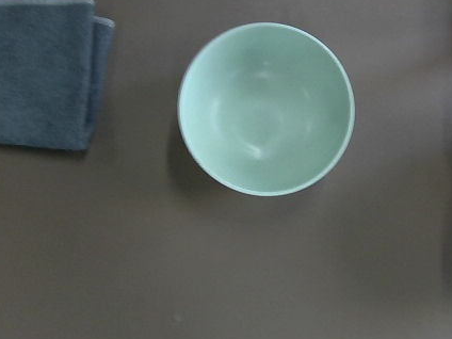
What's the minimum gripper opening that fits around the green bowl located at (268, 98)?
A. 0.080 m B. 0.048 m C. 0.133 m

C.

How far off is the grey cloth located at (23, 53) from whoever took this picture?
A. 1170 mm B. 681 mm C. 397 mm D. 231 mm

C.

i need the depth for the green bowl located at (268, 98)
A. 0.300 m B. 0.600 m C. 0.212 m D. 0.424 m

D.

